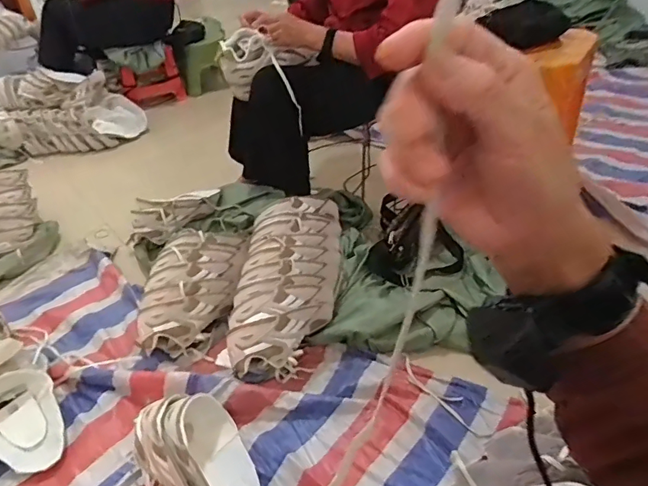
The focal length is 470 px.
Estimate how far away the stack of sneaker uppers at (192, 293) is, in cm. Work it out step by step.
Opposite edges: (209, 232), (172, 358)
True span: about 32.4 cm
Apparent span = sqrt((209 - 172)^2 + (358 - 232)^2) = 131 px
Distance from the camera = focal length * true span / apparent span = 470 * 32.4 / 131 = 116.2 cm
